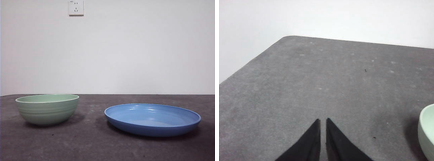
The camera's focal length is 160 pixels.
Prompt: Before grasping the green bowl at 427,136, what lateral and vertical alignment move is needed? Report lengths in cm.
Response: 12.9 cm to the right, 5.9 cm down

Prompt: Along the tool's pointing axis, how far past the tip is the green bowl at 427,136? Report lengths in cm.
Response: 6.0 cm

